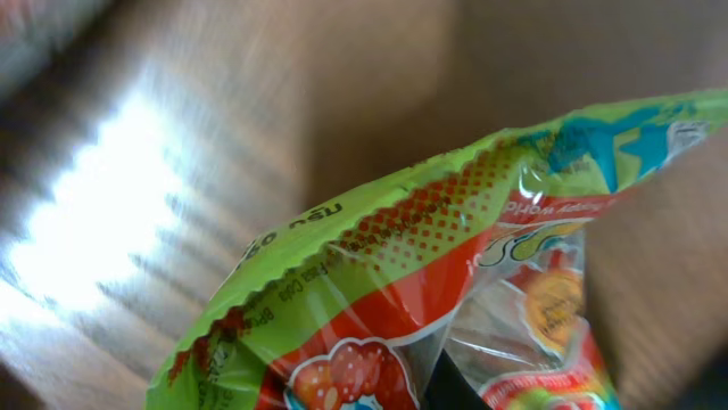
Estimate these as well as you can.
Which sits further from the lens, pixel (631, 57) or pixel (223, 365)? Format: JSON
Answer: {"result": "pixel (631, 57)"}
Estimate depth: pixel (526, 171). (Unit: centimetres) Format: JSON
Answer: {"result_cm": 7.1}
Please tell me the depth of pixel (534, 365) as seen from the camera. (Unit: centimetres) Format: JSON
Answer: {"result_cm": 11.5}
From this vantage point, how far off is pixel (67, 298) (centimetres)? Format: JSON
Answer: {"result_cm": 10.1}
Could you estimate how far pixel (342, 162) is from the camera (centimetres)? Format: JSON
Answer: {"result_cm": 10.3}
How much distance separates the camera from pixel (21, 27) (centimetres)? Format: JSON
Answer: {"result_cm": 7.8}
